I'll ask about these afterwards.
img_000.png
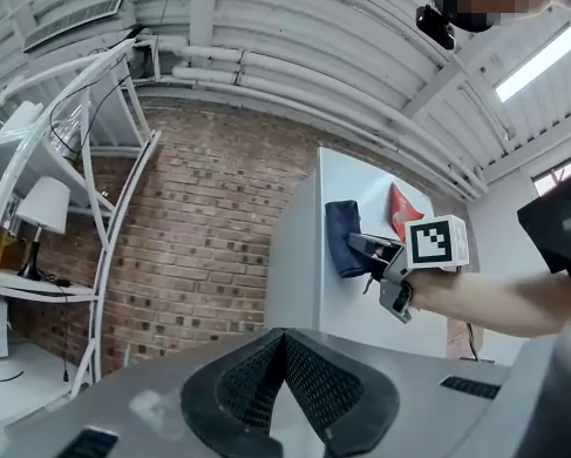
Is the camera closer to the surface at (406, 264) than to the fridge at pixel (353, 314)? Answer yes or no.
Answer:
Yes
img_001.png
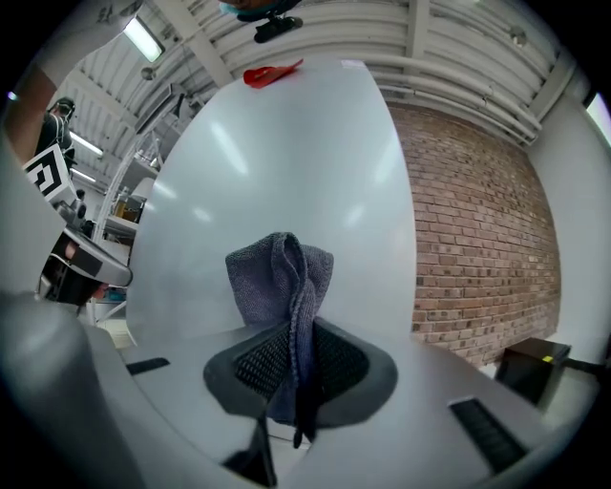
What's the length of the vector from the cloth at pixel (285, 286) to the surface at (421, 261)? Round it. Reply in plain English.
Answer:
Best guess: 32 inches.
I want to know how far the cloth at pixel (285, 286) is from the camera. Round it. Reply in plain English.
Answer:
Its depth is about 4 inches.
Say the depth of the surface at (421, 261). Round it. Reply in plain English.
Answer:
That's 24 inches.
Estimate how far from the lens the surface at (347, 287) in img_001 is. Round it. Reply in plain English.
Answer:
5 inches.
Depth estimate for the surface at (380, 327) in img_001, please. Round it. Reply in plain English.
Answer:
That's 4 inches.
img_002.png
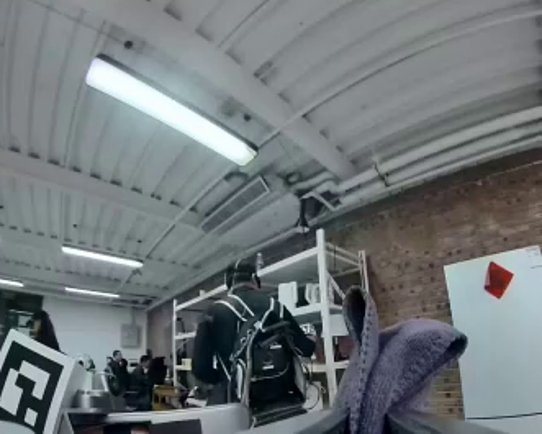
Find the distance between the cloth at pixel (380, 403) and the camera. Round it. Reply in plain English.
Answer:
3 inches or so.
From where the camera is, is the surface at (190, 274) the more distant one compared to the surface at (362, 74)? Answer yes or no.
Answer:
Yes
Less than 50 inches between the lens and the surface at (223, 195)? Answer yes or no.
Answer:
No
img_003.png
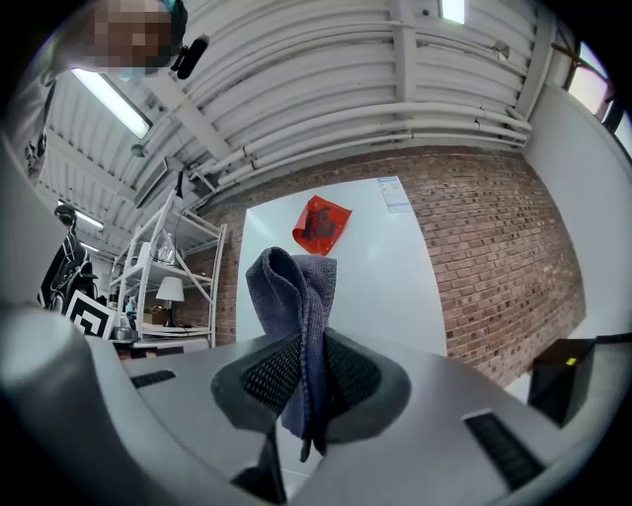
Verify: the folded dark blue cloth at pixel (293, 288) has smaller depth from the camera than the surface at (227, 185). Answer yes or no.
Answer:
Yes
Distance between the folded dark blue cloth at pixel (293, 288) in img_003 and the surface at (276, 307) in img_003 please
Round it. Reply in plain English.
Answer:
I'd say 1 inch.
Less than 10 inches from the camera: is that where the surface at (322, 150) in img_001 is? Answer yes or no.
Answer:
Yes
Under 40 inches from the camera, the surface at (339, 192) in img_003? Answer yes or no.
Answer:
Yes
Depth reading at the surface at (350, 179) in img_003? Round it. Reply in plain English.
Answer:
Depth: 47 inches.
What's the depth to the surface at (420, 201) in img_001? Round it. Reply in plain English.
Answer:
It's roughly 27 inches from the lens.
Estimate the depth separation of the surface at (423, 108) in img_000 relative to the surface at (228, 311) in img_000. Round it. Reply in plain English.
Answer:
Something like 17 inches.
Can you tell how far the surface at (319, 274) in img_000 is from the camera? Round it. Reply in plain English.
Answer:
Estimated at 14 inches.
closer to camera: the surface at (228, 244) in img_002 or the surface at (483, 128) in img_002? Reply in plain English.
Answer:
The surface at (483, 128) in img_002.
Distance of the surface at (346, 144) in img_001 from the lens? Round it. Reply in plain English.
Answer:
It's 6 inches away.
